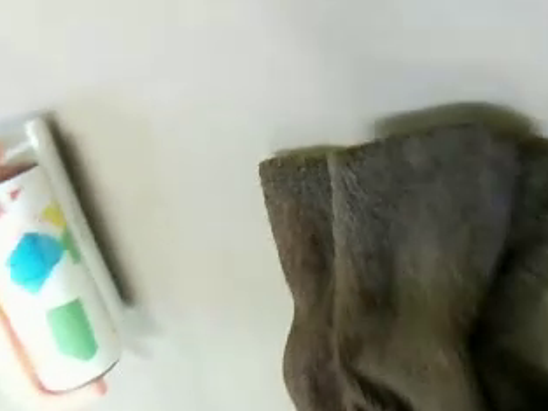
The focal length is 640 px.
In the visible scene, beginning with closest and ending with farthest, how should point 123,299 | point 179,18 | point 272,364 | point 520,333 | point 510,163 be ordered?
point 510,163 < point 520,333 < point 179,18 < point 272,364 < point 123,299

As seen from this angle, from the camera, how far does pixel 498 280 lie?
164 millimetres

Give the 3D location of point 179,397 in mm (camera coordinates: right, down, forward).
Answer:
(-50, 100, 321)

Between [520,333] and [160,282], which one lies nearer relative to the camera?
[520,333]

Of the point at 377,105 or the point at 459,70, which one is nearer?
the point at 459,70

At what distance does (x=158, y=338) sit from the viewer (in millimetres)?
309

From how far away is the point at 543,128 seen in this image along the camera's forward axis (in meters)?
0.148

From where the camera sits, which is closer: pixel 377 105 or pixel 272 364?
pixel 377 105

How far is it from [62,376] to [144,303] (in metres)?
0.054

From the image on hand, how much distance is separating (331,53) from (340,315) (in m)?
0.078

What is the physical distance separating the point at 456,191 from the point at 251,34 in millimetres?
82

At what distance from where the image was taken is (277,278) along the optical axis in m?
0.234

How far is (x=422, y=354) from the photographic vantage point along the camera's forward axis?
0.168 meters

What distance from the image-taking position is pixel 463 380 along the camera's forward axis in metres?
0.164

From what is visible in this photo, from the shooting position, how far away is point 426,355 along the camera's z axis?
0.549ft

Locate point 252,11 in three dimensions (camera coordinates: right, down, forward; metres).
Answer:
(-0.007, -0.060, 0.192)

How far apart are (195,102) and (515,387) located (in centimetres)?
14.3

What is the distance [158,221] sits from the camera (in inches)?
10.56

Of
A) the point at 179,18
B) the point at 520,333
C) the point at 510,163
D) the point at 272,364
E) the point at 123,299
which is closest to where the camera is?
the point at 510,163

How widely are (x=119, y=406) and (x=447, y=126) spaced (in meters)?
0.299

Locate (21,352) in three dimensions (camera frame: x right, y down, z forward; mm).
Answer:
(-120, 66, 281)

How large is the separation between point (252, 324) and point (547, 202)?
14.0 centimetres

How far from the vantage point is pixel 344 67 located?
180 mm
